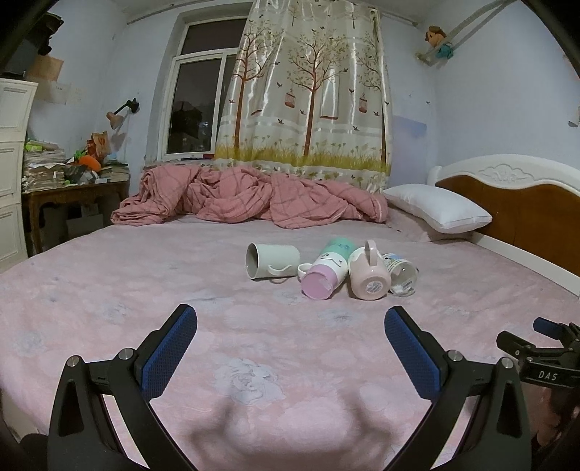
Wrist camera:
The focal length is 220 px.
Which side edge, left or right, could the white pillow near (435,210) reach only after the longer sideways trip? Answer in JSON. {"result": "left"}
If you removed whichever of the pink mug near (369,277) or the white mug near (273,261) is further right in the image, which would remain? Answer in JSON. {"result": "the white mug"}
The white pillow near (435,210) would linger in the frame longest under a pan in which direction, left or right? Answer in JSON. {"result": "right"}
